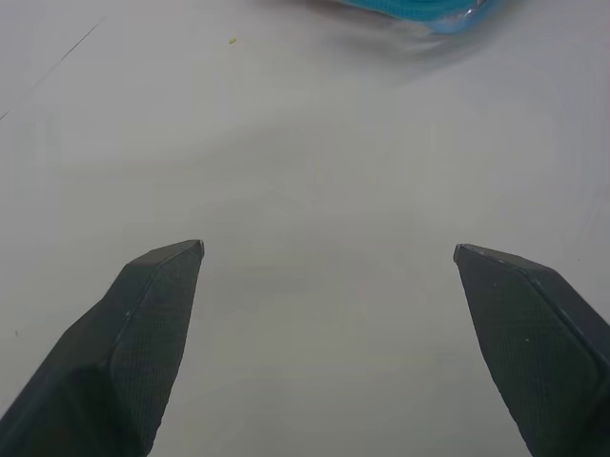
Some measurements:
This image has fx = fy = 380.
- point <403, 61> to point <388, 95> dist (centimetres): 2.1
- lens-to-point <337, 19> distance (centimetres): 20.1
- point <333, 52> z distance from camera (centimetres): 19.4
